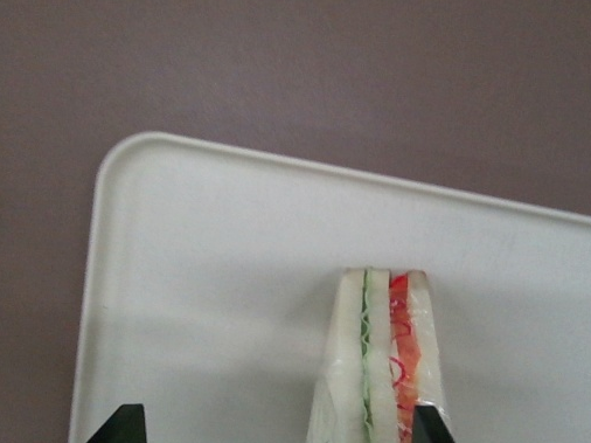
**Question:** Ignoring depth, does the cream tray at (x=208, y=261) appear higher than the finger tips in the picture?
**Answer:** yes

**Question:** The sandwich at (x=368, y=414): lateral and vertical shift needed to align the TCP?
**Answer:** 3.6 centimetres to the right, 2.1 centimetres down

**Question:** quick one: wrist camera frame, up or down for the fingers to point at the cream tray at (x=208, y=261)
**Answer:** up

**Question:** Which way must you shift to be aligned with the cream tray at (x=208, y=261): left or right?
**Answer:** left

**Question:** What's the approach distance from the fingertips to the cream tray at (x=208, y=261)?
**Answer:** 10.4 centimetres

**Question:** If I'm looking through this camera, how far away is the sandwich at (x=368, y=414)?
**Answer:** 20.5 centimetres

